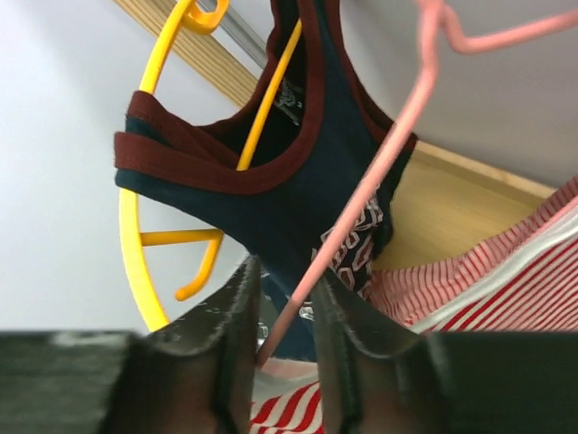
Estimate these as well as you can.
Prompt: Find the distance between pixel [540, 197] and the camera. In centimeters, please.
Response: 47.9 cm

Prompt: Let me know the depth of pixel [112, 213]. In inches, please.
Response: 26.1 in

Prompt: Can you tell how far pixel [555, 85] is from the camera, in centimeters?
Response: 33.6 cm

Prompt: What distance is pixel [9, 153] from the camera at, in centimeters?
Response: 54.8 cm

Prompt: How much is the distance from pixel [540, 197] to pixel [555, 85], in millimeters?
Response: 189 mm

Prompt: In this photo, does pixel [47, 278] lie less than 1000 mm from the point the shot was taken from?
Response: Yes

